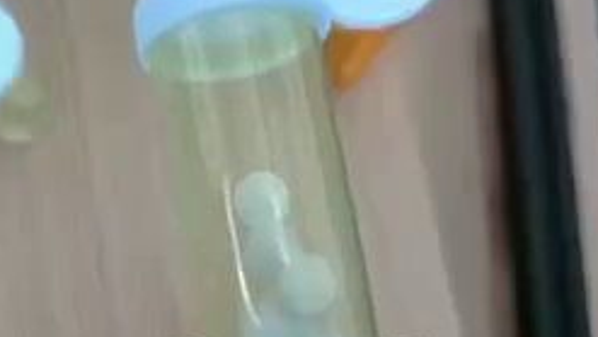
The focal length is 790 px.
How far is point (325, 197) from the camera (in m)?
0.100
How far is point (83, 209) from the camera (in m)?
0.256
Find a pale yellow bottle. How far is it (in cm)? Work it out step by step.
Position in the image: (231, 13)
Edges: (177, 223), (349, 195)
Apparent span = sqrt((349 - 177)**2 + (223 - 195)**2) = 174 px
True span ~ 2.3 cm
Distance = focal length * true span / apparent span = 790 * 2.3 / 174 = 10.4 cm
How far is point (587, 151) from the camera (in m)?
0.298
